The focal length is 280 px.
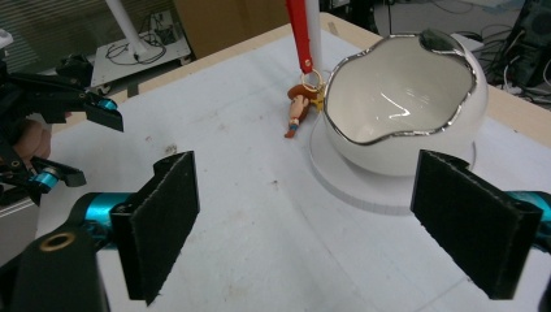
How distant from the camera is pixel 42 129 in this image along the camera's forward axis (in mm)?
300

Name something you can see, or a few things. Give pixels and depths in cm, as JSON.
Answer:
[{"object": "bowl", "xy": [403, 96], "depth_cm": 28.6}]

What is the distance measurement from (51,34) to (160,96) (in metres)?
2.69

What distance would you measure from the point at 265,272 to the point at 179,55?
197.0 cm

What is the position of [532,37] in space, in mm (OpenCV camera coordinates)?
(1054, -486, 1154)

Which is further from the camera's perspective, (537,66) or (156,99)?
(537,66)

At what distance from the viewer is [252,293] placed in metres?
0.23

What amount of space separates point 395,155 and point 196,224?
7.75 inches

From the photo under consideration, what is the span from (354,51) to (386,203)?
0.975 feet

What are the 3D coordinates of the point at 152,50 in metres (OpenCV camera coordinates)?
(-0.903, -0.778, 2.073)

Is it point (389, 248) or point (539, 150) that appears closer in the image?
point (389, 248)

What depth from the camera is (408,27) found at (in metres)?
1.80

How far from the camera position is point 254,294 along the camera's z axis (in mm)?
227

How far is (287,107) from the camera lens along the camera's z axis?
39.0cm

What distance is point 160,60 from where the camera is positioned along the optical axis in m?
1.92

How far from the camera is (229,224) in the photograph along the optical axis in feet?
0.91

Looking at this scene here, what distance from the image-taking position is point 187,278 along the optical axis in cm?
24.6

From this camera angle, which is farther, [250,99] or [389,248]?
[250,99]
